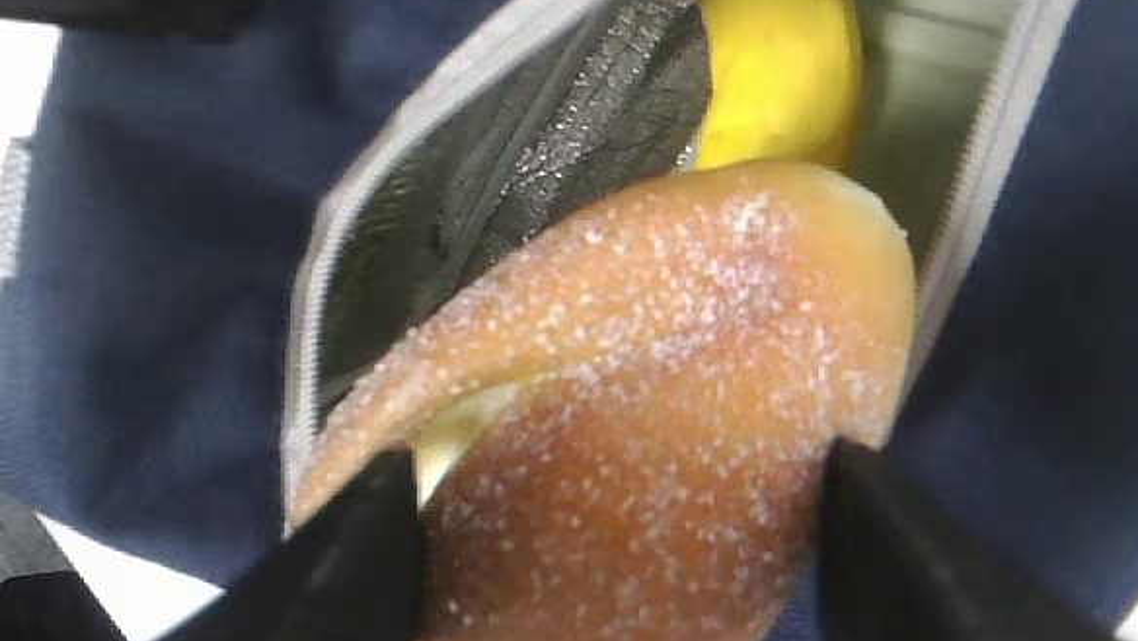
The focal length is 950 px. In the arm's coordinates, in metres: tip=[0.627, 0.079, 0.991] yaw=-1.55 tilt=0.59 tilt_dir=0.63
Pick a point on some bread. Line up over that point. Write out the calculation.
Bread: pixel (655, 369)
Where the gripper would land: (619, 514)
Offset right in the picture: about 0.007 m
Offset up in the picture: about 0.019 m
Picture right, in the arm's axes = (cos(yaw), sin(yaw)) = (cos(-1.55), sin(-1.55)) = (0.021, -1.000)
Picture up, in the arm's axes = (-sin(yaw), cos(yaw)) = (1.000, 0.021)
Move = offset right * picture right + offset up * picture up = 0.007 * (0.021, -1.000) + 0.019 * (1.000, 0.021) = (0.019, -0.007) m
Goal = tip + move = (0.627, 0.079) + (0.019, -0.007) = (0.646, 0.072) m
Length of the move = sqrt(0.019^2 + (-0.007)^2) = 0.02025 m
Lined up already (within 0.02 m)? 0.02025 >= 0.02, so no
